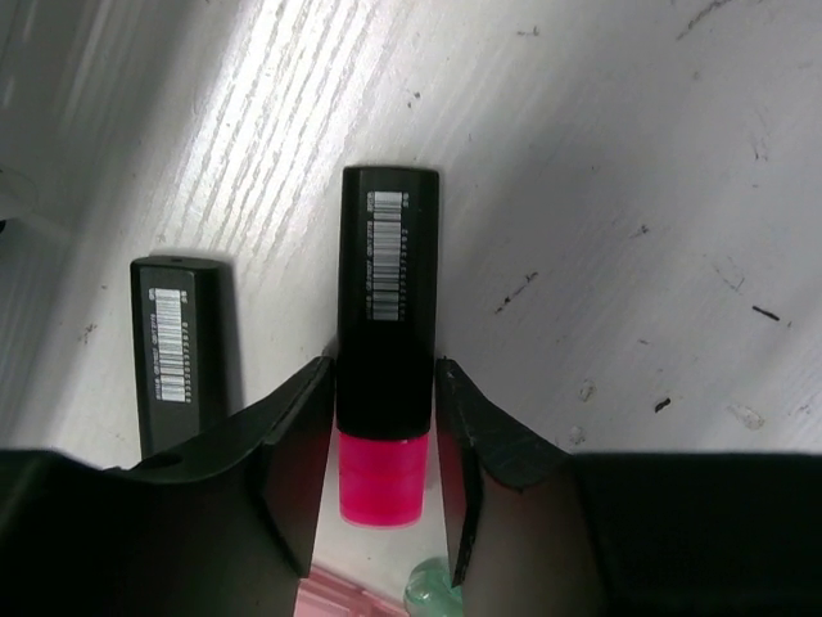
Prompt: 1cm of clearance, enough for the pink cap?
Response: No

Prompt: Tell me the distance between the camera and the pink cap.
Response: 14.4cm

